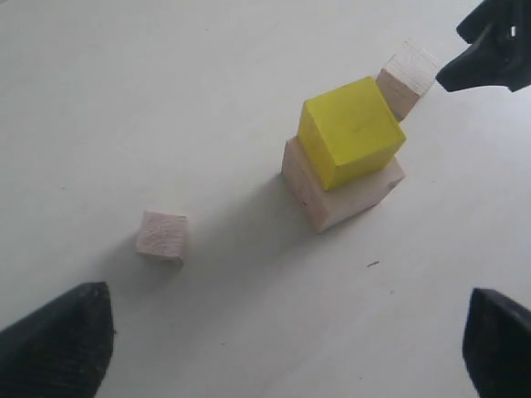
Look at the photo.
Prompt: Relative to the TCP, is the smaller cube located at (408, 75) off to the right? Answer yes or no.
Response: yes

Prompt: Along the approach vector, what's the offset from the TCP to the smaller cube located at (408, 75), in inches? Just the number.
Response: 15.0

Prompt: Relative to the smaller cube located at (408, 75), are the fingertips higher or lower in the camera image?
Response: lower

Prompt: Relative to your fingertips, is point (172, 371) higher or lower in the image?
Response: lower

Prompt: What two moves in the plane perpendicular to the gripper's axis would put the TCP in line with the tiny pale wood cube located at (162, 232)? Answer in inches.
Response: 4.6 left, then 3.9 down

